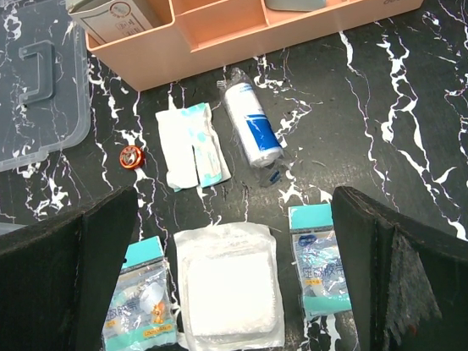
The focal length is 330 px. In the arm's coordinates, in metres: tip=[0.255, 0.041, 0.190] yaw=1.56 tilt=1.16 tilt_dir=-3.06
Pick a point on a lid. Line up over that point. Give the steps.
Lid: pixel (34, 73)
Spot straight below the gripper: (277, 221)
Gap right in the picture ~ -0.297 m
Gap up in the picture ~ 0.185 m
Picture right, in the arm's axes = (cos(yaw), sin(yaw)) = (cos(1.56), sin(1.56)) = (0.011, 1.000)
Picture up, in the arm's axes = (-sin(yaw), cos(yaw)) = (-1.000, 0.011)
Move = gap right * picture right + gap up * picture up = -0.297 * (0.011, 1.000) + 0.185 * (-1.000, 0.011) = (-0.188, -0.295) m
Target = tip + move = (0.255, 0.041) + (-0.188, -0.295) = (0.067, -0.254) m
Length of the move = sqrt((-0.188)**2 + (-0.295)**2) = 0.350 m
Lined up before moving (within 0.02 m)? 0.350 >= 0.02, so no
